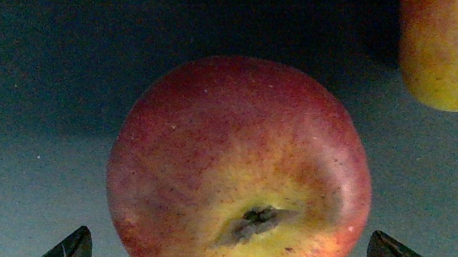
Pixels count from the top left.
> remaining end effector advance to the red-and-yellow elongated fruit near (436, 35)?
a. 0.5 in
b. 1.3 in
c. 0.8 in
b
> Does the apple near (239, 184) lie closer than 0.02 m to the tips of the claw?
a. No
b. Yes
a
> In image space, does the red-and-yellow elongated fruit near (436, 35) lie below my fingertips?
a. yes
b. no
b
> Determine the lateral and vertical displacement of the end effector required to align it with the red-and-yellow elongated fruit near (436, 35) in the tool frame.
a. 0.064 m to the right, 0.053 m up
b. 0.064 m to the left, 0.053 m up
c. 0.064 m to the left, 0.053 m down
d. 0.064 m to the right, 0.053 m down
a
